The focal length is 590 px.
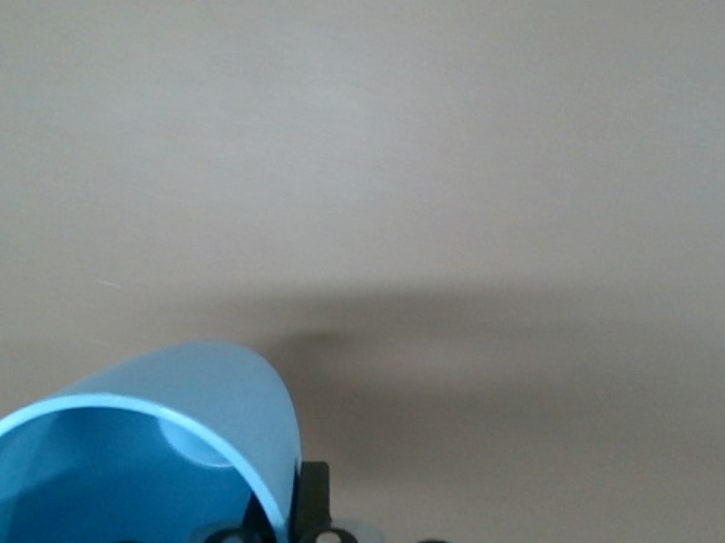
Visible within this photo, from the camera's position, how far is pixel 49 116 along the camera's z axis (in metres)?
0.30

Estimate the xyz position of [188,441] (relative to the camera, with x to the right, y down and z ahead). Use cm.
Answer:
(-6.3, 6.2, 21.1)

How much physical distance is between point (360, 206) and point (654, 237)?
0.16 m

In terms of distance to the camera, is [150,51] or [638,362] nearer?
[150,51]

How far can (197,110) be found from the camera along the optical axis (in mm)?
304

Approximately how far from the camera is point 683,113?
1.045ft

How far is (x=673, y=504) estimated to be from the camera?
351 mm

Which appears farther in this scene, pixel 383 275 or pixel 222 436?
pixel 383 275

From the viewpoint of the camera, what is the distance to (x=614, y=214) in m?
0.32

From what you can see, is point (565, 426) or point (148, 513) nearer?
point (148, 513)

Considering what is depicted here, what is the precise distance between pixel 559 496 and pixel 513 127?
21.1 centimetres

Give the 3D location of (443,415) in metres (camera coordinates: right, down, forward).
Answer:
(0.045, 0.081, 0.336)

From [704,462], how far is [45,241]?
0.39 meters

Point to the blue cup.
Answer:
(141, 449)

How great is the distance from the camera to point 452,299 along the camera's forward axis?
326 mm

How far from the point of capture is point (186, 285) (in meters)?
0.32

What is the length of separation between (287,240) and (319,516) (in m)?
0.20

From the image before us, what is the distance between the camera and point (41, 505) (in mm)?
153
